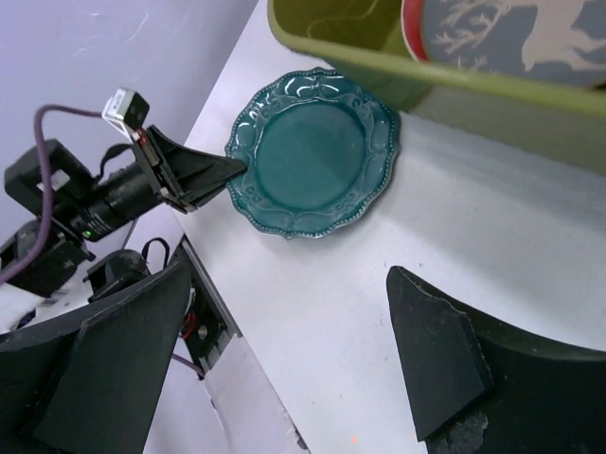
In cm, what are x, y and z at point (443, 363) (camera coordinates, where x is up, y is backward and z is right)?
(-3.3, -9.2, 3.5)

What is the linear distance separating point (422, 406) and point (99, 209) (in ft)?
1.36

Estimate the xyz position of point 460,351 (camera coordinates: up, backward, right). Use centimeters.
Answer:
(-2.7, -8.2, 3.5)

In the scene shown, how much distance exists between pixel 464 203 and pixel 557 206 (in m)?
0.07

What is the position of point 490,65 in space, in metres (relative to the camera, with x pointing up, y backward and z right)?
(0.128, -0.282, 0.144)

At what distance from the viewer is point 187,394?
555mm

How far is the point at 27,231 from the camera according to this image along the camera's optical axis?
0.42 meters

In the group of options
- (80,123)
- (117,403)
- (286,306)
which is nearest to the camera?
(117,403)

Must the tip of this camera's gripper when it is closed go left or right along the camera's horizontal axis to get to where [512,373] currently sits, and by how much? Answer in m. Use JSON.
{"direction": "right", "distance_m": 0.042}

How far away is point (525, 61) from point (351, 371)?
0.30 meters

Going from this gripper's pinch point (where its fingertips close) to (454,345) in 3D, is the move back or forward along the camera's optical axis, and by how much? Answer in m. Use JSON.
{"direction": "back", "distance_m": 0.064}

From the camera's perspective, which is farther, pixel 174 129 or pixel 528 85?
pixel 174 129

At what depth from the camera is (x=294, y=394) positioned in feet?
1.35

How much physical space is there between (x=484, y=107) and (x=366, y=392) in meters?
0.27

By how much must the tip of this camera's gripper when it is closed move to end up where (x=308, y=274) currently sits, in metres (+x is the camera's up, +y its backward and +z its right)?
(-0.033, -0.287, 0.012)

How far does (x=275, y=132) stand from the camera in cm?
46.8

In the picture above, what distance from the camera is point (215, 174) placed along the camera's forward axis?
0.43 m

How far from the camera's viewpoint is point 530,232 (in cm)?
28.6

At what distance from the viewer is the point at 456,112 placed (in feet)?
0.83

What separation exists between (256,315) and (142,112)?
0.29 meters

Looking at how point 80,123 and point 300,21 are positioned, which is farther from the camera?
point 80,123

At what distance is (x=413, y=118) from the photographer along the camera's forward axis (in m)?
0.38

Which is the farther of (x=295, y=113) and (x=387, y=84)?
(x=295, y=113)

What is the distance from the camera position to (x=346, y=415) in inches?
14.25

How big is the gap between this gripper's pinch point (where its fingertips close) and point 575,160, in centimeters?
21.7

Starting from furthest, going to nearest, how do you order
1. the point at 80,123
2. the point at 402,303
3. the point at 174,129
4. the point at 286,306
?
the point at 174,129 > the point at 80,123 > the point at 286,306 > the point at 402,303

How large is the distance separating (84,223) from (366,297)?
32.5cm
